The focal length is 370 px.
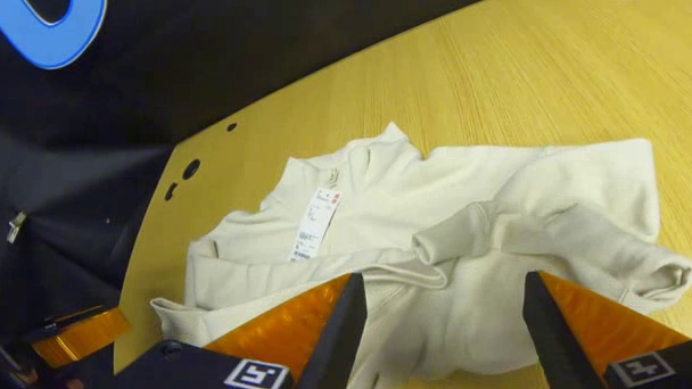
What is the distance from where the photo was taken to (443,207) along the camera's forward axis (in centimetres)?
33.4

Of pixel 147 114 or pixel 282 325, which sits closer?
pixel 282 325

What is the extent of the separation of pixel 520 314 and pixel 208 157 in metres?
0.641

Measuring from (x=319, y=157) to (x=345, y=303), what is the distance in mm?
363

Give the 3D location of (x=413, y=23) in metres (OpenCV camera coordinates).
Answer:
(0.098, -0.303, 0.506)

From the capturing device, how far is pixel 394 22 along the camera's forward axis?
0.500m

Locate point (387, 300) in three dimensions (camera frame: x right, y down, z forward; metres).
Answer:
(0.027, 0.092, 0.267)

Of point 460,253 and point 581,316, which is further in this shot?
point 460,253

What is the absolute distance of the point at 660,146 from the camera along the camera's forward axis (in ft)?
0.762

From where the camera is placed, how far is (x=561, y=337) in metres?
0.092

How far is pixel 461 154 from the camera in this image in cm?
34.9

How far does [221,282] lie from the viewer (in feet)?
1.432

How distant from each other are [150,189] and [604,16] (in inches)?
39.92

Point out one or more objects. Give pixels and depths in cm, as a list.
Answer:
- bunched sleeve (609,247): 19.5 cm
- garment (438,240): 25.3 cm

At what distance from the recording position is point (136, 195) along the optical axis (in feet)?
2.716

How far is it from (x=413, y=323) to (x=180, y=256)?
43.8cm

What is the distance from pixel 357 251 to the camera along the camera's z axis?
363 millimetres
